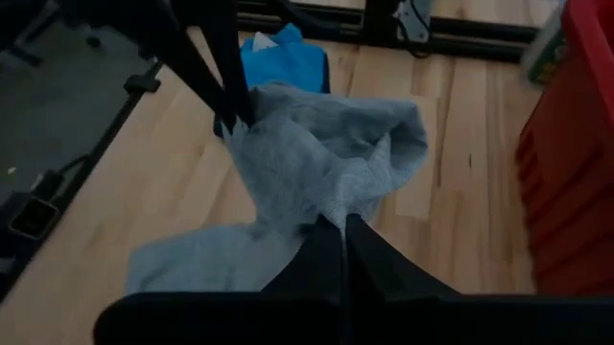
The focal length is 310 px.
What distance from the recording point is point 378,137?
0.15 m

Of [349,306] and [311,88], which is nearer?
[349,306]

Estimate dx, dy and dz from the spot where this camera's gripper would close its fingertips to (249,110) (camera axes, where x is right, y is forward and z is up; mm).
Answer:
(-39, 36, 48)

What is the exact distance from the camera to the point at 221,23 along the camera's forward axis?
122 millimetres

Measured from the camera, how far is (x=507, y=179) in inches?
16.02

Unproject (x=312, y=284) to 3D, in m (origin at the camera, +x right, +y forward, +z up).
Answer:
(0.000, 0.061, -0.022)

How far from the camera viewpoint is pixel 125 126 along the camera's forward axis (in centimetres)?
49.1

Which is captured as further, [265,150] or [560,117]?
[560,117]

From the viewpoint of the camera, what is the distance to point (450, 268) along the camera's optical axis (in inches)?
13.98

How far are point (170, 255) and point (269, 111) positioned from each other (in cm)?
29.7

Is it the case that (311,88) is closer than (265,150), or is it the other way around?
(265,150)

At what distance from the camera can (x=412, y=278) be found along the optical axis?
64 millimetres

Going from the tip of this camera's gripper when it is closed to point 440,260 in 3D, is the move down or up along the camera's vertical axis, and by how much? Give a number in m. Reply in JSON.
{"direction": "down", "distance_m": 0.081}

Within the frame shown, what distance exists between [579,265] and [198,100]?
20.68 inches

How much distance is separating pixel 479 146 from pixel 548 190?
12.1cm

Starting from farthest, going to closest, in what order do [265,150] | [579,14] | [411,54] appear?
[411,54] → [579,14] → [265,150]

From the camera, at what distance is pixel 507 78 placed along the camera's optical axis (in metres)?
0.50

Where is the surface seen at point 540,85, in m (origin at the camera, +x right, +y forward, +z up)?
(0.360, 0.484, 0.139)

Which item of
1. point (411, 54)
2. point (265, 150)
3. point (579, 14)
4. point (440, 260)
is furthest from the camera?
point (411, 54)

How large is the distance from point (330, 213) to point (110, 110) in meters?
0.54

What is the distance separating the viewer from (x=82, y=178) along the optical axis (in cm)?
44.2

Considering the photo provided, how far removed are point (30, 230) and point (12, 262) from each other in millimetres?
42

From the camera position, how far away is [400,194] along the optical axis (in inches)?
15.97

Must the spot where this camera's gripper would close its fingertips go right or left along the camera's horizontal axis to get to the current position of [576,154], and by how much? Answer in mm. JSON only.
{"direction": "right", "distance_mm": 230}

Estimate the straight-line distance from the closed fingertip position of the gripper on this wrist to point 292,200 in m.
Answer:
0.04

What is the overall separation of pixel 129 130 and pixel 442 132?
47.6cm

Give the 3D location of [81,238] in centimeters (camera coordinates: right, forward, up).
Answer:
(-29.6, 39.8, -8.2)
